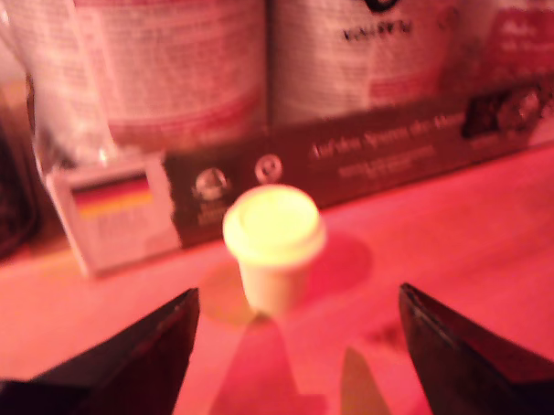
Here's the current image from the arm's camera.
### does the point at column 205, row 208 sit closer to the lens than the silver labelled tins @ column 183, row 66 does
no

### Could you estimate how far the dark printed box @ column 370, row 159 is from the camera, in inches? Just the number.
8.4

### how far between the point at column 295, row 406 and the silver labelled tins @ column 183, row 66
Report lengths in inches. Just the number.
4.9

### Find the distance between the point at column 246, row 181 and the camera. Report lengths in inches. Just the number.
7.3

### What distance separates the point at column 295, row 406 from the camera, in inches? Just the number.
5.5

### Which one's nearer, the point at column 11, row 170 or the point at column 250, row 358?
point at column 250, row 358

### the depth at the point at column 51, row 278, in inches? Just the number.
7.2

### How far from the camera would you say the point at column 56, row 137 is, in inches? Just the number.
6.8

